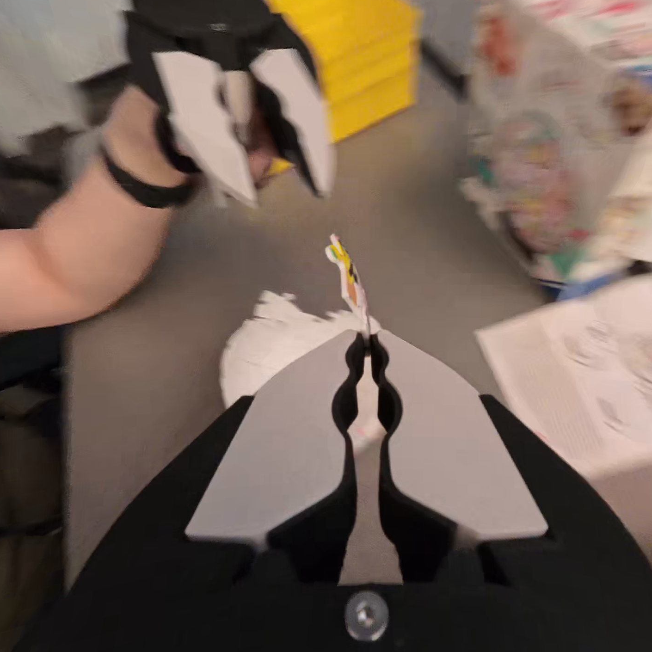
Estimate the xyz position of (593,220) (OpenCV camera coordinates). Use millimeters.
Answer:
(193, -74, 251)

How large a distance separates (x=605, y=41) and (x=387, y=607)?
0.298m

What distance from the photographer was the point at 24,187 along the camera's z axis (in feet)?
6.433

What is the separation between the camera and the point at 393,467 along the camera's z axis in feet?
0.239

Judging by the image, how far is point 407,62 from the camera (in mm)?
484

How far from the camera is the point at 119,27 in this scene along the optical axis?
2.439m

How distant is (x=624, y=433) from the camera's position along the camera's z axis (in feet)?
0.868

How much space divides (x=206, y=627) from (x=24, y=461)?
57.3 cm

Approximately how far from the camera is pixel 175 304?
0.468m

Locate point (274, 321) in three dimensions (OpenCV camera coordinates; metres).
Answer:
(-0.039, -0.001, 0.315)

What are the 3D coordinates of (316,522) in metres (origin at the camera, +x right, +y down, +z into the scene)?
(-0.001, 0.037, 0.066)

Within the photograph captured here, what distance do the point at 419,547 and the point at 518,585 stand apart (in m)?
0.020

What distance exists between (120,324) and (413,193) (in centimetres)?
38.1

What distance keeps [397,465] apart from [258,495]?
2.8 cm

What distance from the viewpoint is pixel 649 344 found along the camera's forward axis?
11.48 inches

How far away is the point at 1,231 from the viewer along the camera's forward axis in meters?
0.431

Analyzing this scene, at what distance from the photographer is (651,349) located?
0.289 metres
